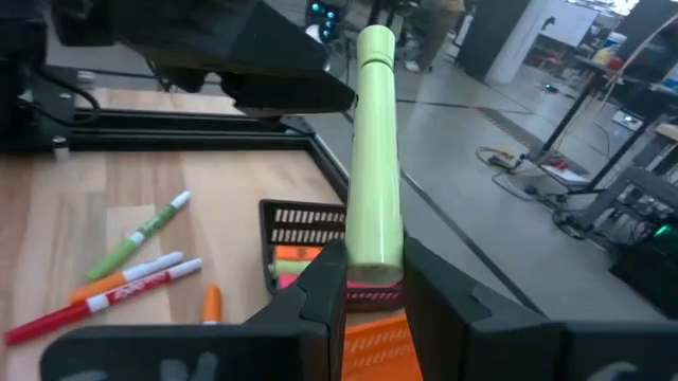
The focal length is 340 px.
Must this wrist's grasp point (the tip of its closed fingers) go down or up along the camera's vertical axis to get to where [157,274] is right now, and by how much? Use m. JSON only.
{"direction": "down", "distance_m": 0.052}

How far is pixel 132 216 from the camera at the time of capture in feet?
1.13

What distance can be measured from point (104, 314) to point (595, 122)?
433.5cm

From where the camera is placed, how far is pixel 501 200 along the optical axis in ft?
8.40

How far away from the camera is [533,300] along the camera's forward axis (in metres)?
1.76

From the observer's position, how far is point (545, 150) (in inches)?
124.54

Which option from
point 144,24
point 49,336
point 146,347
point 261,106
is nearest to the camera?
point 146,347

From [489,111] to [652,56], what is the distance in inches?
81.11

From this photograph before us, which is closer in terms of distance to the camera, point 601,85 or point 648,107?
point 648,107

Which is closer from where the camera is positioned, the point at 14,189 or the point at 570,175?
the point at 14,189

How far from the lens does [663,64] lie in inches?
89.27

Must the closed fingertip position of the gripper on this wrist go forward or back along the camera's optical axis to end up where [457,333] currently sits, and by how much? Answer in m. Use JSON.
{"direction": "back", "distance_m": 0.046}

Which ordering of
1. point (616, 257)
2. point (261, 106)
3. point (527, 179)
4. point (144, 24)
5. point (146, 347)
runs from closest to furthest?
1. point (146, 347)
2. point (144, 24)
3. point (261, 106)
4. point (616, 257)
5. point (527, 179)

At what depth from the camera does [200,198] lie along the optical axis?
39.3 cm

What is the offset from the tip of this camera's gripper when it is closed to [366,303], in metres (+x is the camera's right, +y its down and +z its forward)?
(0.013, 0.083, 0.205)

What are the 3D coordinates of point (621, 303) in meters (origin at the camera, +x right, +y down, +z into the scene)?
(1.616, 0.641, 1.952)

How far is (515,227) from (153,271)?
7.995 ft

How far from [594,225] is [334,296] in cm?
318.1

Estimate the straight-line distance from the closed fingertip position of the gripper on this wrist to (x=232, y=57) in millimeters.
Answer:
93

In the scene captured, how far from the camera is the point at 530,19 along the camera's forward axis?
4.82 meters

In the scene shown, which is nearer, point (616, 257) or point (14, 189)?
point (14, 189)

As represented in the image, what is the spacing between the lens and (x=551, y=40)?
4867mm

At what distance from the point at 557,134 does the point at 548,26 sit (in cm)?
268.3

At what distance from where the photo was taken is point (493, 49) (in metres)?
5.13

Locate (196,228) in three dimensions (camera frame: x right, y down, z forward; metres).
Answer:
(-0.149, 0.038, 0.357)

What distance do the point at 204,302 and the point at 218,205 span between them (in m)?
0.13

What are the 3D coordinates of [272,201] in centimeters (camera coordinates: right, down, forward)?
(-6.7, 1.0, 34.1)
